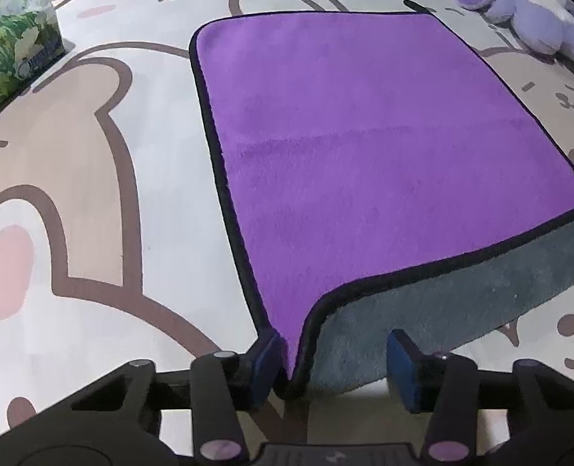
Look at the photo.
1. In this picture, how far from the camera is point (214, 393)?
Somewhere near 8.3 cm.
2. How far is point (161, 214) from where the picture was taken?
Somewhere near 21.4 cm.
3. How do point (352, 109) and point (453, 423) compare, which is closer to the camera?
Point (453, 423) is nearer the lens.
